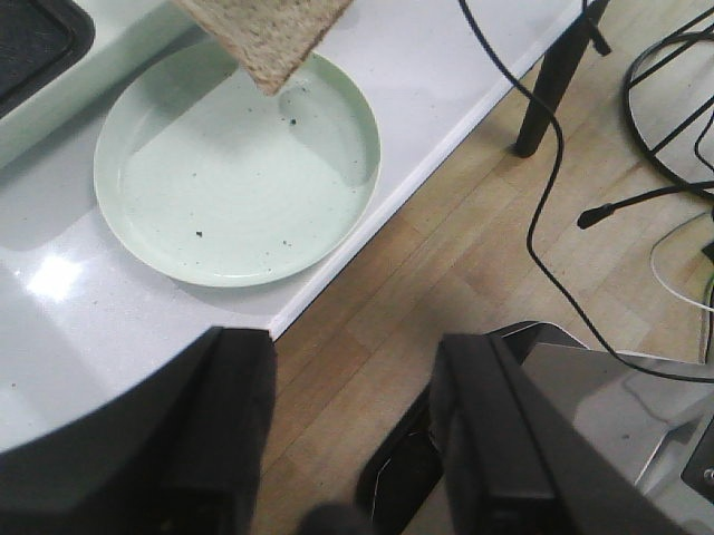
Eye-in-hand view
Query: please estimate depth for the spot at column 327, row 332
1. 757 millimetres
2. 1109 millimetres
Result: 2
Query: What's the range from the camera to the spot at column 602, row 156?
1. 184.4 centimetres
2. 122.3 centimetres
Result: 2
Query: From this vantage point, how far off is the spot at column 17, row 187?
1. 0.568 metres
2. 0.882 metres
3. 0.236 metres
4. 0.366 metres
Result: 4
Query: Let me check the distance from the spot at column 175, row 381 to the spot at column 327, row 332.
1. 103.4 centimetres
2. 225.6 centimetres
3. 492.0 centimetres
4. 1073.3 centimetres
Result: 1
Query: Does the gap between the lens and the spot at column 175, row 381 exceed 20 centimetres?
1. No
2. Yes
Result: 1
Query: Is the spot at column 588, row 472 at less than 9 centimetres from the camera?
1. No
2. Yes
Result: 2
